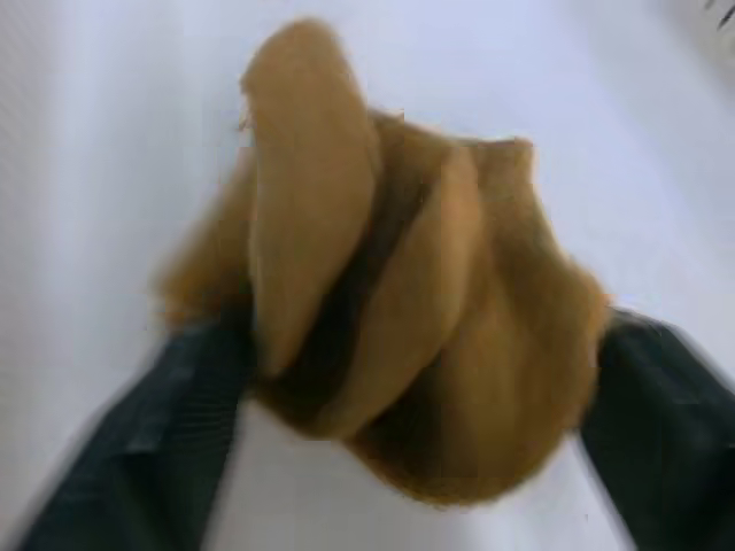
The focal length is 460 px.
<question>Depth reading at the sock located at <391, 333>?</question>
<answer>Roughly 7.9cm from the viewpoint.</answer>
<question>Tell me how far into the scene the spot at pixel <456, 425> sits, measured from the camera.</question>
<answer>Roughly 7.5cm.</answer>
<question>What is the distance between the spot at pixel <518, 202> and the sock located at <391, 333>, measured point to point?</question>
<answer>About 3.7cm, straight-line.</answer>
